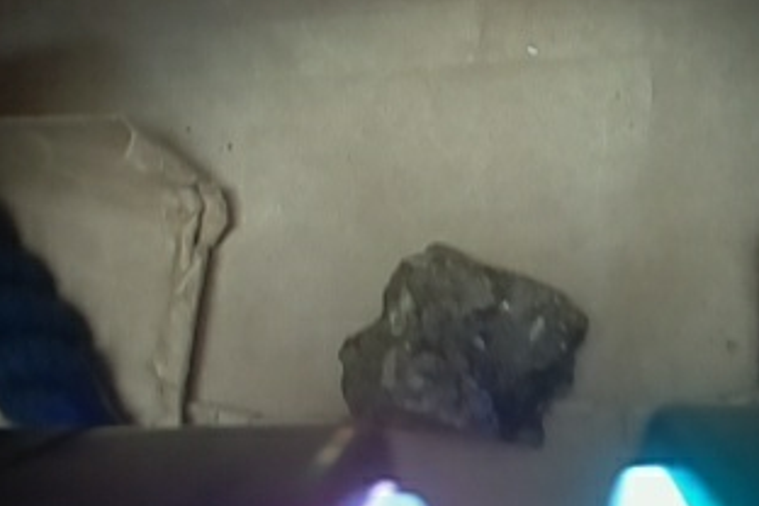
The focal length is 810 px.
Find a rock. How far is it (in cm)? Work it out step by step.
Location: (460, 344)
Edge pixels: (372, 323), (573, 380)
Size in the image = sqrt((573 - 372)^2 + (380 - 323)^2) = 209 px
Actual size: about 3.7 cm
Depth = focal length * actual size / size in the image = 810 * 3.7 / 209 = 14.3 cm
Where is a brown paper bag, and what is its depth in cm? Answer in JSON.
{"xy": [543, 88], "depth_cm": 14.2}
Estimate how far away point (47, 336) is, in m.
0.129
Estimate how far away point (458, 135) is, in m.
0.142
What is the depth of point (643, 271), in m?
0.143
